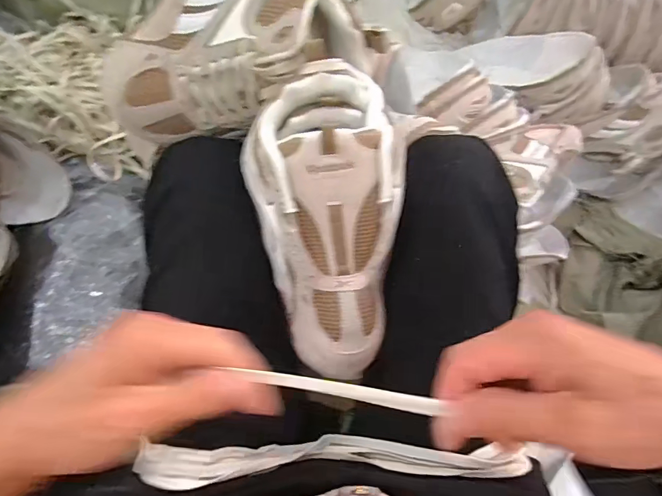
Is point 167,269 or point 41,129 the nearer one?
point 167,269

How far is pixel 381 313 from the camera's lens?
14.07 inches

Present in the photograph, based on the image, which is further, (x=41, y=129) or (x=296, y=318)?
(x=41, y=129)

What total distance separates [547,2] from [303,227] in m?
0.76

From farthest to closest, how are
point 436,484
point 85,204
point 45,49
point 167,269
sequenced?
point 45,49, point 85,204, point 167,269, point 436,484

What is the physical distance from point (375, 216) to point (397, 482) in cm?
22.2

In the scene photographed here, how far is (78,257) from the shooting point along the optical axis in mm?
603

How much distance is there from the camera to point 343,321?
338mm

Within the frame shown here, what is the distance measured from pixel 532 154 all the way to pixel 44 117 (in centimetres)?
76.9

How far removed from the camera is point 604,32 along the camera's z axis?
29.94 inches

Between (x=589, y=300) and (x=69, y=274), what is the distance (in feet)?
2.75

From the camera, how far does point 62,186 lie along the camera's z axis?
2.115 feet

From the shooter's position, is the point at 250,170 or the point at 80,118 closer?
the point at 250,170

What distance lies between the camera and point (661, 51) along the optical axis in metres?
0.75

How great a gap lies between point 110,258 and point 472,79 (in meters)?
0.60

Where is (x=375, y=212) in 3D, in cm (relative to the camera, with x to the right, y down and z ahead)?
(3.4, -2.7, 31.7)

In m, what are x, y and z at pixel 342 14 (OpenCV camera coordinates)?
(0.010, -0.194, 0.345)

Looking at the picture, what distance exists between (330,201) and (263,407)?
15.5cm

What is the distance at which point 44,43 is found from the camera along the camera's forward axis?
0.75m

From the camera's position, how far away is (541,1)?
76.3 centimetres

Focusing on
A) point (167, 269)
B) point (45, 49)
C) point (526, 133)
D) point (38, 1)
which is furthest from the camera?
point (38, 1)

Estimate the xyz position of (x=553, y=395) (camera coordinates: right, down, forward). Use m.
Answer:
(0.095, 0.063, 0.176)

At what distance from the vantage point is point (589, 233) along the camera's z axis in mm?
733
